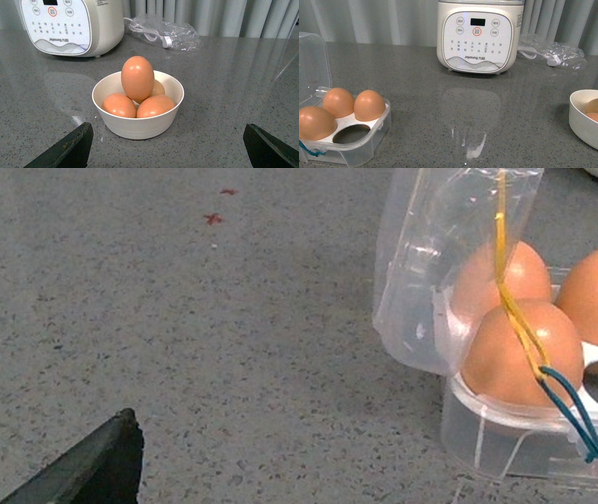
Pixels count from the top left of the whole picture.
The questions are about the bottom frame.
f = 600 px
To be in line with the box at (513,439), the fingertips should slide 5.5 cm right.
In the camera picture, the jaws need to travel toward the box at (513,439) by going down.
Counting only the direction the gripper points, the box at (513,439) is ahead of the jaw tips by 8.0 cm.
